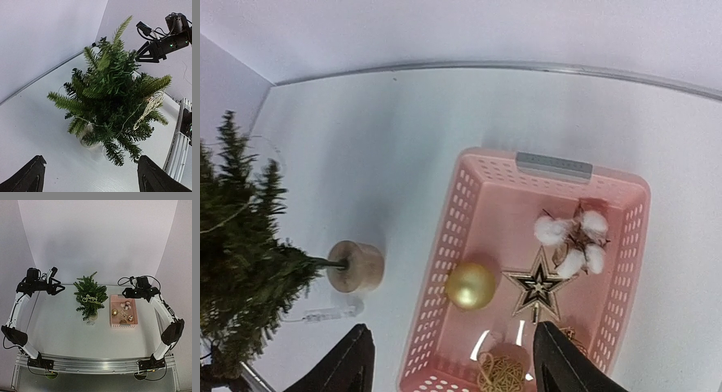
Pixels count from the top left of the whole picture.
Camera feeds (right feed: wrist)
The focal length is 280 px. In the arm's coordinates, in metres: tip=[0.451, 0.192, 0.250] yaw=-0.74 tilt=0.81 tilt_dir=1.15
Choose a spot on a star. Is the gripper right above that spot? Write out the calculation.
Star: at (536, 288)
Spot straight below the gripper: (519, 296)
Gap right in the picture: about 0.022 m
Gap up in the picture: about 0.010 m
Picture right, in the arm's axes = (cos(yaw), sin(yaw)) = (cos(-0.74), sin(-0.74)) = (0.738, -0.674)
Picture up, in the arm's axes = (-sin(yaw), cos(yaw)) = (0.674, 0.738)
Move = gap right * picture right + gap up * picture up = 0.022 * (0.738, -0.674) + 0.010 * (0.674, 0.738) = (0.023, -0.007) m
New position = tip + move = (0.451, 0.192) + (0.023, -0.007) = (0.474, 0.185) m
Length of the move = sqrt(0.023^2 + (-0.007)^2) = 0.024 m
Lined up (within 0.02 m)? 0.024 >= 0.02, so no
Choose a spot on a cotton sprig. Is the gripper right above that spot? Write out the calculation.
Cotton sprig: at (571, 241)
Spot straight below the gripper: (519, 296)
Gap right in the picture: about 0.067 m
Gap up in the picture: about 0.063 m
Picture right, in the arm's axes = (cos(yaw), sin(yaw)) = (cos(-0.74), sin(-0.74)) = (0.738, -0.674)
Picture up, in the arm's axes = (-sin(yaw), cos(yaw)) = (0.674, 0.738)
Move = gap right * picture right + gap up * picture up = 0.067 * (0.738, -0.674) + 0.063 * (0.674, 0.738) = (0.092, 0.001) m
New position = tip + move = (0.451, 0.192) + (0.092, 0.001) = (0.543, 0.193) m
Length of the move = sqrt(0.092^2 + 0.001^2) = 0.092 m
Lined up (within 0.02 m)? 0.092 >= 0.02, so no
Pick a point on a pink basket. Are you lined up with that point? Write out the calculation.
Pink basket: at (449, 245)
Spot straight below the gripper: (519, 296)
Gap right in the picture: about -0.071 m
Gap up in the picture: about 0.063 m
Picture right, in the arm's axes = (cos(yaw), sin(yaw)) = (cos(-0.74), sin(-0.74)) = (0.738, -0.674)
Picture up, in the arm's axes = (-sin(yaw), cos(yaw)) = (0.674, 0.738)
Move = gap right * picture right + gap up * picture up = -0.071 * (0.738, -0.674) + 0.063 * (0.674, 0.738) = (-0.010, 0.094) m
New position = tip + move = (0.451, 0.192) + (-0.010, 0.094) = (0.441, 0.286) m
Length of the move = sqrt((-0.010)^2 + 0.094^2) = 0.095 m
Lined up (within 0.02 m)? 0.095 >= 0.02, so no
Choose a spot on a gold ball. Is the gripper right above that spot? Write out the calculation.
Gold ball: at (470, 284)
Spot straight below the gripper: (519, 296)
Gap right in the picture: about -0.049 m
Gap up in the picture: about 0.019 m
Picture right, in the arm's axes = (cos(yaw), sin(yaw)) = (cos(-0.74), sin(-0.74)) = (0.738, -0.674)
Picture up, in the arm's axes = (-sin(yaw), cos(yaw)) = (0.674, 0.738)
Move = gap right * picture right + gap up * picture up = -0.049 * (0.738, -0.674) + 0.019 * (0.674, 0.738) = (-0.023, 0.047) m
New position = tip + move = (0.451, 0.192) + (-0.023, 0.047) = (0.428, 0.239) m
Length of the move = sqrt((-0.023)^2 + 0.047^2) = 0.052 m
Lined up (within 0.02 m)? 0.052 >= 0.02, so no
